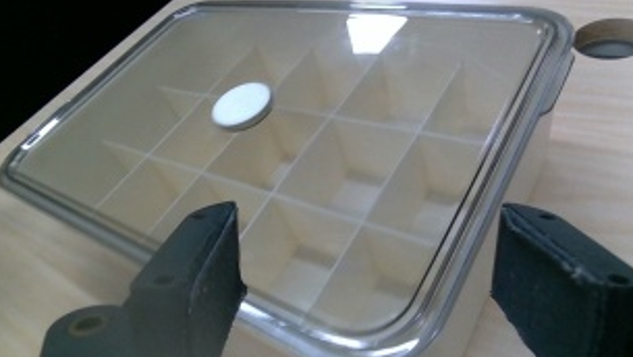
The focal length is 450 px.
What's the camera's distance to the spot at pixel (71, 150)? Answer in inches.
approx. 12.5 in
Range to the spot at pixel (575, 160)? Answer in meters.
approx. 0.257 m
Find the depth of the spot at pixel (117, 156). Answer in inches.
approx. 13.3 in
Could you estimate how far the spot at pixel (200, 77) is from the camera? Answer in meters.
approx. 0.385 m
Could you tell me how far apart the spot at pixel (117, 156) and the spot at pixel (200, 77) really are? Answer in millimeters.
approx. 97 mm
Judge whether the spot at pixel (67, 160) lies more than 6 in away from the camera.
yep
